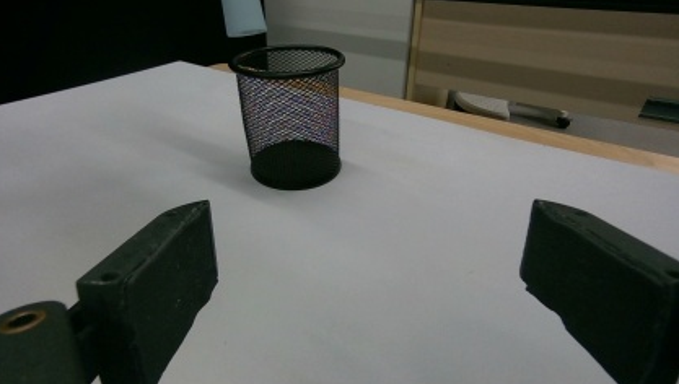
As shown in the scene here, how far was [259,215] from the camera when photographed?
0.884 feet

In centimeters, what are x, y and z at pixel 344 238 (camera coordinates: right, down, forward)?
(0.3, 3.3, 24.9)

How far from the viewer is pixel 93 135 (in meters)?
0.383

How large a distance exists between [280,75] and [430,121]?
23.3cm

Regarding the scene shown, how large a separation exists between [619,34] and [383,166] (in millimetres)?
1186

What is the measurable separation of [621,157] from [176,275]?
46.7 cm

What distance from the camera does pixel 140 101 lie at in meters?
0.472

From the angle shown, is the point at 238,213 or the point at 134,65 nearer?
the point at 238,213

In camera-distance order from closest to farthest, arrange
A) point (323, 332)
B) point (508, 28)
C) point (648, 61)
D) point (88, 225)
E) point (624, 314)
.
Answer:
point (624, 314), point (323, 332), point (88, 225), point (648, 61), point (508, 28)

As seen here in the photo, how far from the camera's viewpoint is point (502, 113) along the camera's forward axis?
5.997ft

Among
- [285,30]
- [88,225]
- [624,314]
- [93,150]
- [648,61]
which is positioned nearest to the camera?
[624,314]

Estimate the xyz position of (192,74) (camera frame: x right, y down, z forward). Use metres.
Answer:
(-0.239, -0.193, 0.576)

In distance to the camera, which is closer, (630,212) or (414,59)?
(630,212)

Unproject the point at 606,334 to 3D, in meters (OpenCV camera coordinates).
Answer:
(0.054, 0.029, 0.071)

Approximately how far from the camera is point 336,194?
0.963ft

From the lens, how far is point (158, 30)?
3.687ft

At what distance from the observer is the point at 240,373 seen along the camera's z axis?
169 mm

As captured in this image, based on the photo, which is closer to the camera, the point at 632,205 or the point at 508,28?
the point at 632,205

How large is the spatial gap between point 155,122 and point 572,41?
4.211 ft

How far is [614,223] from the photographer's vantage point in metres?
0.264

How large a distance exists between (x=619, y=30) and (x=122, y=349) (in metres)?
1.434

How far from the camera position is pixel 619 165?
335 mm

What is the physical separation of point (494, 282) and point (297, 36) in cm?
169.8
